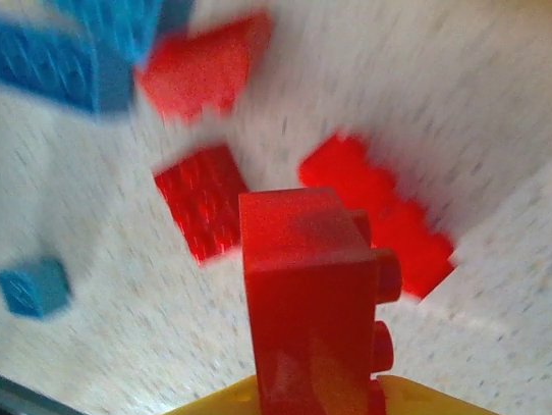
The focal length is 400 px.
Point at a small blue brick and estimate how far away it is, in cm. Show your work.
Location: (36, 286)
Edges: (26, 262), (45, 316)
Size in pixels = √((45 - 26)² + (316 - 262)²) = 57 px
Actual size ≈ 3.5 cm
Depth = focal length × actual size / size in pixels = 400 × 3.5 / 57 = 24.6 cm
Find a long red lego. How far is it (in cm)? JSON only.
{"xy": [316, 279], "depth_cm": 5.8}
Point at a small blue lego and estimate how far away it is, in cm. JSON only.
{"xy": [128, 26], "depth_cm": 15.4}
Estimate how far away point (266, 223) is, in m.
0.070
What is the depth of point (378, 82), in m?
0.151
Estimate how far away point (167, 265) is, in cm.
22.1
